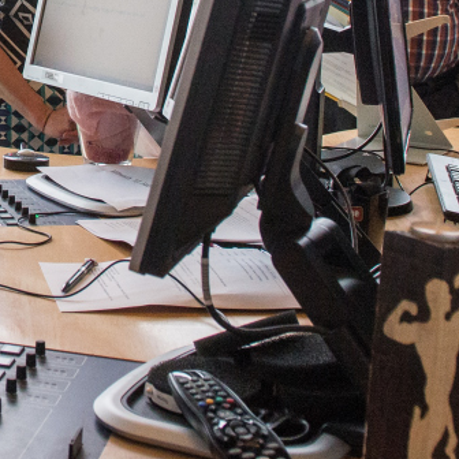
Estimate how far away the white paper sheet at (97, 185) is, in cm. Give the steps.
Opposite edges: (40, 169), (154, 171)
Real size ~ 21.4 cm
Apparent size = sqrt((154 - 40)**2 + (171 - 169)**2) = 114 px
Focal length ~ 1090 px
Distance = focal length * real size / apparent size = 1090 * 21.4 / 114 = 204.6 cm
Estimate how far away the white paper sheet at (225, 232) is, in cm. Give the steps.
Opposite edges: (78, 221), (258, 221)
Real size ~ 28.8 cm
Apparent size = 258 - 78 = 180 px
Distance = focal length * real size / apparent size = 1090 * 28.8 / 180 = 174.4 cm
